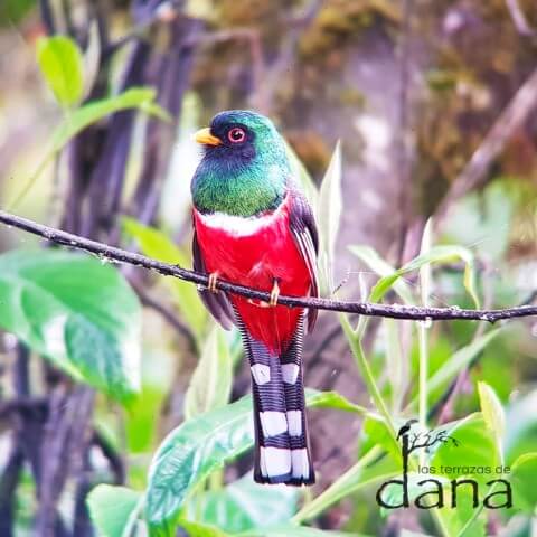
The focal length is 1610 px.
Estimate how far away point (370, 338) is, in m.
1.19
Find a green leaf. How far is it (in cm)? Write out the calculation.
Pixel: (201, 455)
Edges: (145, 514), (311, 391)
Size in pixels = √((311 - 145)² + (514 - 391)²) = 207 px
Real size ≈ 13.6 cm
Distance = focal length × real size / size in pixels = 1610 × 13.6 / 207 = 105.8 cm
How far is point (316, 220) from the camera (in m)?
1.09
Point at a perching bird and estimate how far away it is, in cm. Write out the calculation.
Pixel: (269, 261)
Edges: (235, 110), (289, 482)
Size in pixels = √((289 - 235)² + (482 - 110)²) = 376 px
Real size ≈ 25.3 cm
Distance = focal length × real size / size in pixels = 1610 × 25.3 / 376 = 108.3 cm
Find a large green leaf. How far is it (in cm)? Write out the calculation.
Pixel: (329, 216)
Edges: (324, 290), (338, 141)
Size in pixels = √((338 - 324)² + (290 - 141)²) = 150 px
Real size ≈ 10.2 cm
Distance = focal length × real size / size in pixels = 1610 × 10.2 / 150 = 109.5 cm
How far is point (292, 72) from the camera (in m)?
1.33
